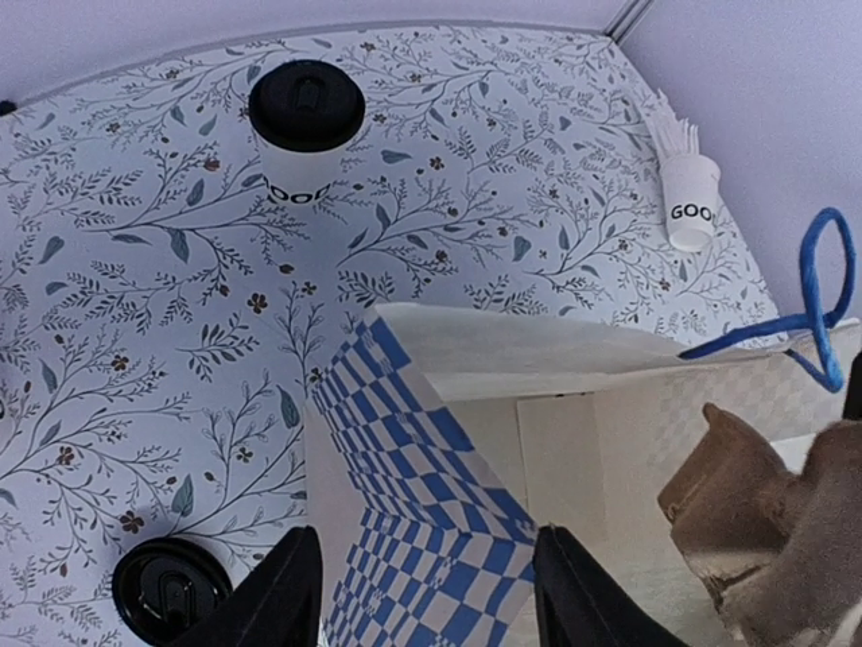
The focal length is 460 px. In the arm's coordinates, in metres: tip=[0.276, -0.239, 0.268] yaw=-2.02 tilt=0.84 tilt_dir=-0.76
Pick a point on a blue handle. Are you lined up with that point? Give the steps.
Blue handle: pixel (815, 320)
Where the gripper would land if lowered vertically: (318, 493)
Offset right in the image ≈ 0.079 m
Offset up in the image ≈ 0.045 m
Image right, in the arm's axes = (cos(yaw), sin(yaw)) = (cos(-2.02), sin(-2.02)) = (-0.434, -0.901)
Image up, in the arm's axes = (-sin(yaw), cos(yaw)) = (0.901, -0.434)
Move = offset right · image right + offset up · image up = 0.079 · (-0.434, -0.901) + 0.045 · (0.901, -0.434) = (0.006, -0.091) m
New position = tip + move = (0.276, -0.239) + (0.006, -0.091) = (0.282, -0.330) m
Length of the move = √(0.006² + (-0.091)²) = 0.091 m
Lined up (within 0.02 m)? 0.091 ≥ 0.02, so no
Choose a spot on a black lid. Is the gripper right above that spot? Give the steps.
Black lid: pixel (306, 107)
Where the gripper would land if lowered vertically: (318, 493)
Offset right in the image ≈ -0.043 m
Offset up in the image ≈ 0.259 m
Image right, in the arm's axes = (cos(yaw), sin(yaw)) = (cos(-2.02), sin(-2.02)) = (-0.434, -0.901)
Image up, in the arm's axes = (-sin(yaw), cos(yaw)) = (0.901, -0.434)
Move = offset right · image right + offset up · image up = -0.043 · (-0.434, -0.901) + 0.259 · (0.901, -0.434) = (0.252, -0.074) m
New position = tip + move = (0.276, -0.239) + (0.252, -0.074) = (0.528, -0.313) m
Length of the move = √(0.252² + (-0.074)²) = 0.263 m
Lined up (within 0.02 m)? 0.263 ≥ 0.02, so no
